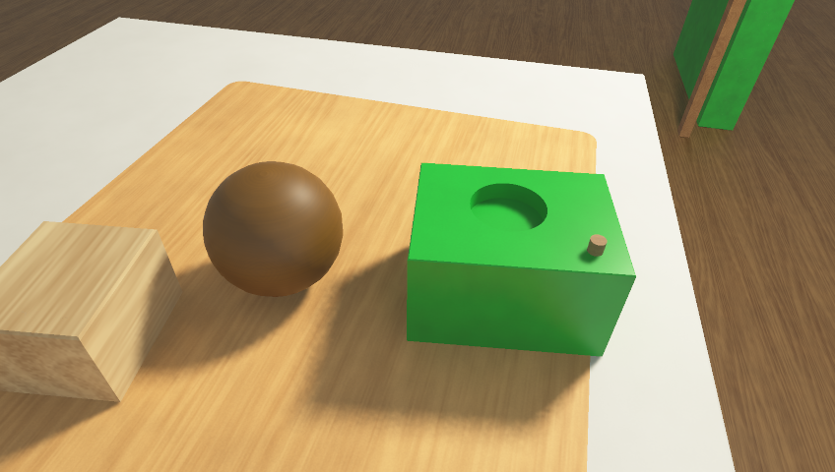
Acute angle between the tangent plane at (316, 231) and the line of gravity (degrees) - 26 degrees
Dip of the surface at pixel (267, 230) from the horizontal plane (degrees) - 50 degrees
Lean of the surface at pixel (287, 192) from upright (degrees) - 66 degrees
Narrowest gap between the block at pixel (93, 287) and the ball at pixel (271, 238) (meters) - 0.02 meters
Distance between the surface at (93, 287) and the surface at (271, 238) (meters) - 0.07 meters
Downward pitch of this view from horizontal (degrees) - 42 degrees
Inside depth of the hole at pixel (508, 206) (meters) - 0.01 meters
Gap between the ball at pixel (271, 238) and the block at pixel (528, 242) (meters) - 0.04 meters
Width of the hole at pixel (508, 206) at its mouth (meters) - 0.04 meters
